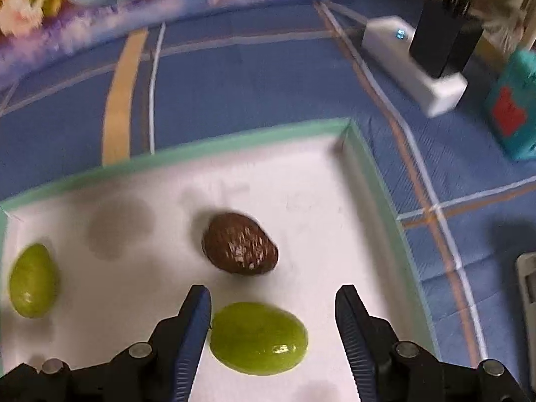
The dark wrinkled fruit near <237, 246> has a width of 1.8 inches.
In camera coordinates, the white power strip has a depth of 9.8 inches.
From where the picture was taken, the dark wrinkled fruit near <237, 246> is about 6.6 inches away.
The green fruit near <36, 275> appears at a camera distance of 6.2 inches.
